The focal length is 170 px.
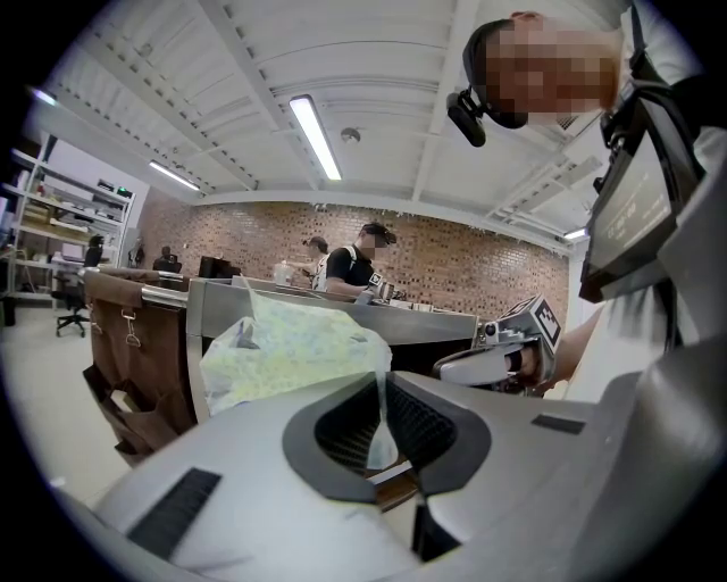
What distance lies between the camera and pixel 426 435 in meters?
0.068

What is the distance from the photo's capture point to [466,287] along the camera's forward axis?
2.442 metres

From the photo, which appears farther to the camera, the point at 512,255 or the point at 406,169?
the point at 512,255

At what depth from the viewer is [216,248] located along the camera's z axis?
2.487 m

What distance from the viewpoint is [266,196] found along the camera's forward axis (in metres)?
2.538

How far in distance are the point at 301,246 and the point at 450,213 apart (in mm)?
2384

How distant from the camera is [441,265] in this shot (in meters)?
2.470

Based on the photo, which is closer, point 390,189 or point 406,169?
point 406,169

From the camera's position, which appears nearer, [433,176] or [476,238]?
[433,176]

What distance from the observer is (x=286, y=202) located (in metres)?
2.518

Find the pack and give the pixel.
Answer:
[293,347]

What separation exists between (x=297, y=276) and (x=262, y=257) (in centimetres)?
96.2

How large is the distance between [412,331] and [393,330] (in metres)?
0.060

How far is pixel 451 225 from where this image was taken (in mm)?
2481

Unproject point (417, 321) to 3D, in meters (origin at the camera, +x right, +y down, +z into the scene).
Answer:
(0.107, 0.074, 0.381)

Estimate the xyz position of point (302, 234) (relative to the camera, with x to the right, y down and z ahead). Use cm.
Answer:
(-105.7, -84.1, 248.9)

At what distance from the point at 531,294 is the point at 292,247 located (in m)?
4.100

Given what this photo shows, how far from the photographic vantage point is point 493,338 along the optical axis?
21.1 centimetres
